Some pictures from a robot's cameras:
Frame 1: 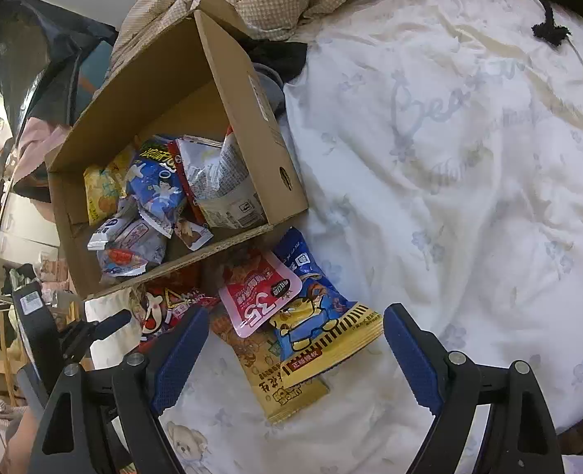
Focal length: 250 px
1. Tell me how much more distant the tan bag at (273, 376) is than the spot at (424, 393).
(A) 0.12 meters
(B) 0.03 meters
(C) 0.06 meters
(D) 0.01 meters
(A) 0.12 meters
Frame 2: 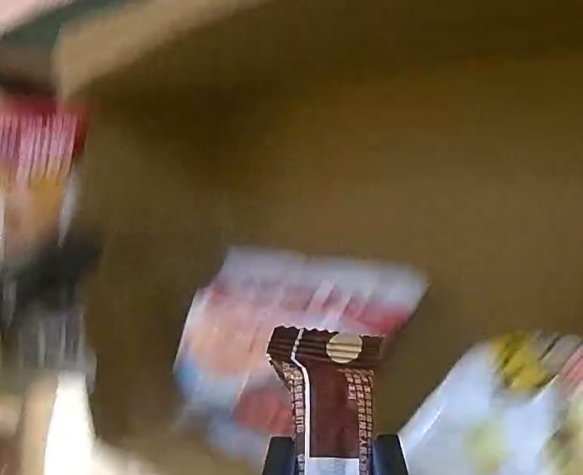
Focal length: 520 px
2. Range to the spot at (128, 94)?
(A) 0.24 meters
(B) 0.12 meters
(A) 0.24 meters
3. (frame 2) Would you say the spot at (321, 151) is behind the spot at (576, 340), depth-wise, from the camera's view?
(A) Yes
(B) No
(A) Yes
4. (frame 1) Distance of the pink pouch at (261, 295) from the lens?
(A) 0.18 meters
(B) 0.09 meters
(A) 0.18 meters
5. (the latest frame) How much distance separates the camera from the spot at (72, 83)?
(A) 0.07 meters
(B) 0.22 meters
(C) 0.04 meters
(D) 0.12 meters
(B) 0.22 meters
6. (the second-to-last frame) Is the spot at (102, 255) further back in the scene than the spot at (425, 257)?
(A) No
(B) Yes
(B) Yes
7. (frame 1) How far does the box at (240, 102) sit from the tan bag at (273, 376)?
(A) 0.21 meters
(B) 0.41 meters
(A) 0.21 meters
